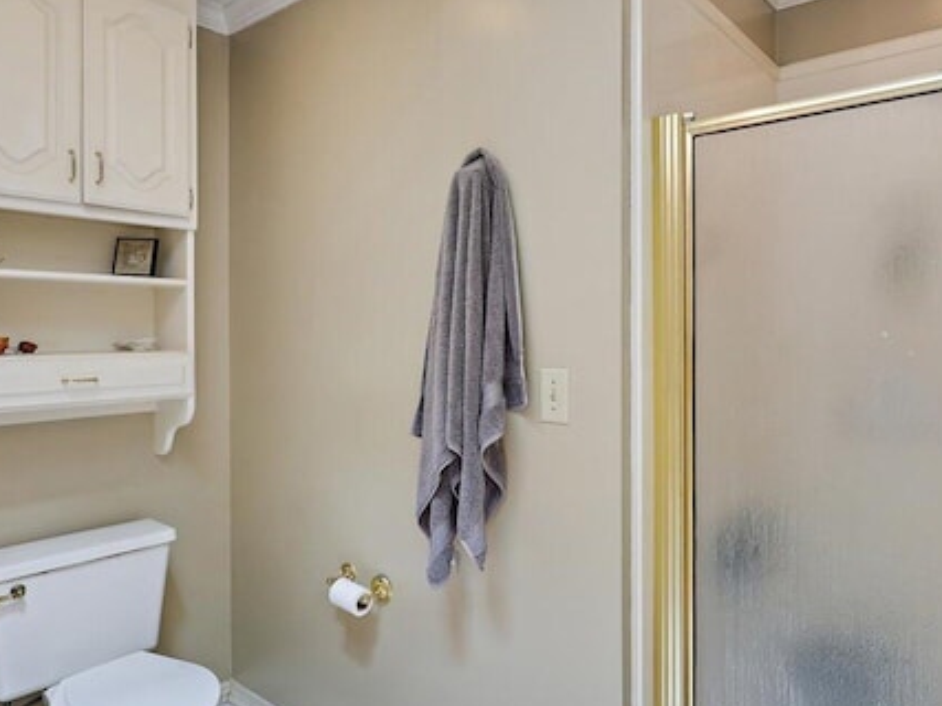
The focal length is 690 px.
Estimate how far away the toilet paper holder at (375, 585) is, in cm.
194.9
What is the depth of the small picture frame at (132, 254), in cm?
215.4
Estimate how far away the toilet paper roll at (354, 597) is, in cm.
191.2
